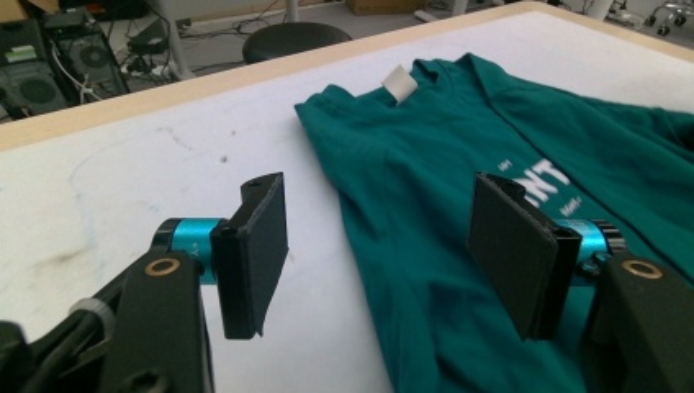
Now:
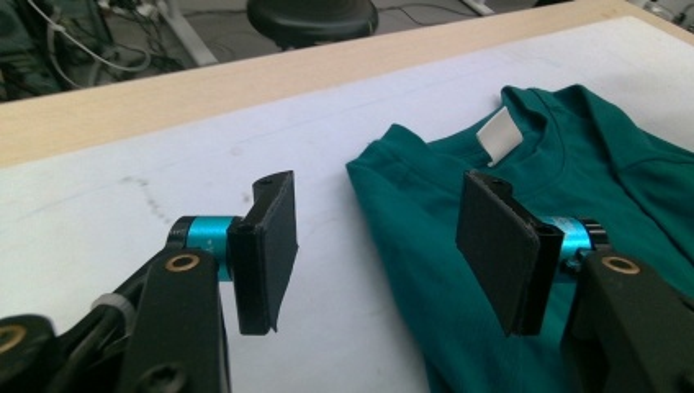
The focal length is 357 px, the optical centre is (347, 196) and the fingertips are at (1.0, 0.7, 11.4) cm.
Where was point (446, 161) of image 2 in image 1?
[364, 101]
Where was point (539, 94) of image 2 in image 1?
[440, 62]
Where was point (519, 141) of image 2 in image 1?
[415, 87]
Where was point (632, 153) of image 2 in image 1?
[499, 87]
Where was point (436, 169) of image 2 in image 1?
[356, 106]
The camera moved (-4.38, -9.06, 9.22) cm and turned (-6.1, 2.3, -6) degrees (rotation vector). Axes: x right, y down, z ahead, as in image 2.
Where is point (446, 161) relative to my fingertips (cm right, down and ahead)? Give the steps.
Match in image 1: (364, 101)
Lens distortion: small
Corrected for the turn = (364, 101) rotated by (6.1, -2.3, 6) degrees = (362, 61)
Disparity in y = 61 − 161 = -100 px
Pixels from centre = 61 − 196 = -135 px
Depth = (focal length × move down − pixels from centre × move ahead) ÷ disparity = (357 × (-9.06) − (-135) × 9.22) ÷ (-100) = (-3234.42 − (-1244.7)) ÷ (-100) = -1989.72 ÷ (-100) = 19.9 cm
Right of the camera = (x − centre x) × depth ÷ focal length = (446 − 347) × 19.9 ÷ 357 = 5.5 cm
Down from the camera = (y − centre y) × depth ÷ focal length = (161 − 196) × 19.9 ÷ 357 = -2.0 cm
Offset = (right, down, depth) − fingertips = (5.5, -2.0, 19.9) − (1.0, 0.7, 11.4) = (4.5, -2.7, 8.5) cm
Would closing now pinch that exact spot? no
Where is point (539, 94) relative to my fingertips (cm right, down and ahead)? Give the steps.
Match in image 1: (440, 62)
Lens distortion: small
Corrected for the turn = (440, 62) rotated by (6.1, -2.3, 6) degrees = (445, 29)
Disparity in x = 445 − 539 = -94 px
Pixels from centre = 445 − 347 = 98 px
Depth = (focal length × move right − pixels from centre × move ahead) ÷ disparity = (357 × (-4.38) − 98 × 9.22) ÷ (-94) = (-1563.66 − 903.56) ÷ (-94) = -2467.22 ÷ (-94) = 26.2 cm
Right of the camera ≈ 14.2 cm
Down from the camera ≈ -7.6 cm
Offset = (right, down, depth) − fingertips = (14.2, -7.6, 26.2) − (1.0, 0.7, 11.4) = (13.2, -8.3, 14.8) cm
Would closing now pinch that exact spot? no
